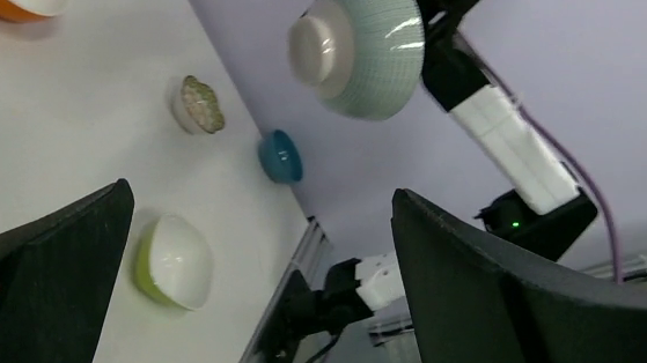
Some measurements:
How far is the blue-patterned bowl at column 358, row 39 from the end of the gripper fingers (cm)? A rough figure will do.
18cm.
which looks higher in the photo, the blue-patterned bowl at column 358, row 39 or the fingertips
The blue-patterned bowl at column 358, row 39.
